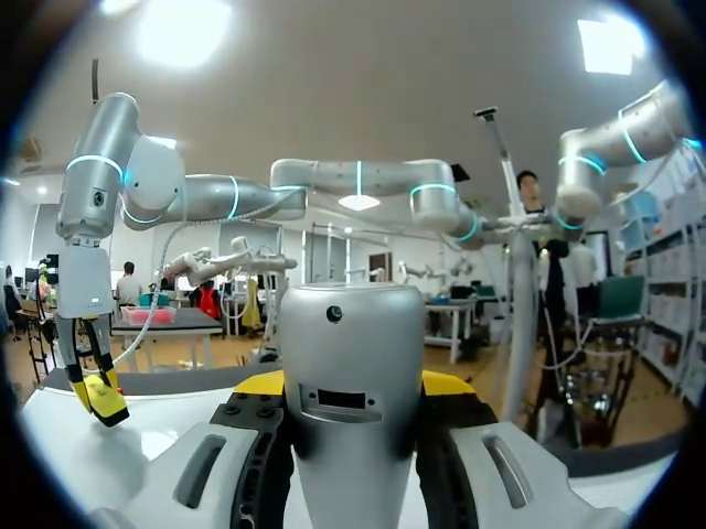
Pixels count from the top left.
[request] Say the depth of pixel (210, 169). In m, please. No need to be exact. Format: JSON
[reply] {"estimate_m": 2.7}
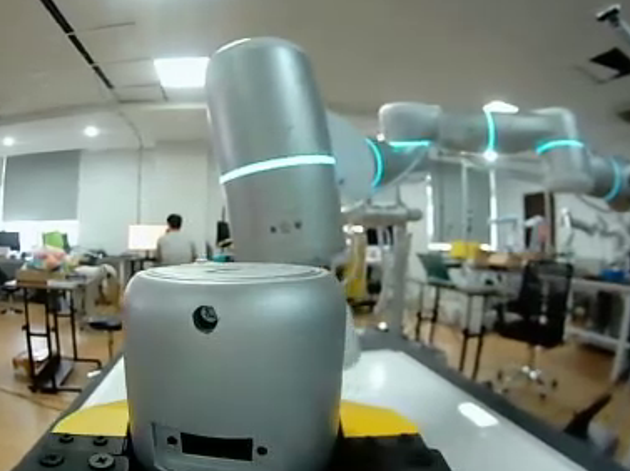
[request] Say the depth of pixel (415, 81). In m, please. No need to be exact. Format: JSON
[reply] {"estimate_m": 3.4}
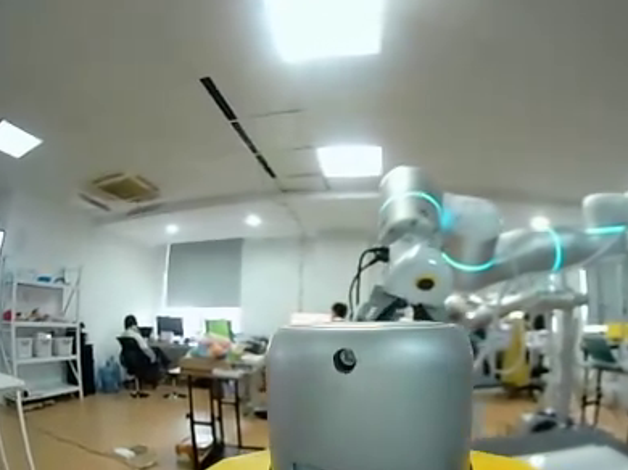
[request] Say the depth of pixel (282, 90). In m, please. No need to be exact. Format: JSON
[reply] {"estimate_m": 2.4}
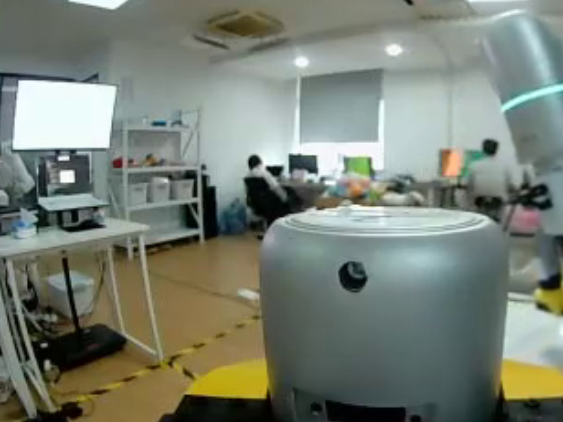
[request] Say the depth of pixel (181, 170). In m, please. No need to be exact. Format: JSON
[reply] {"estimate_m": 5.1}
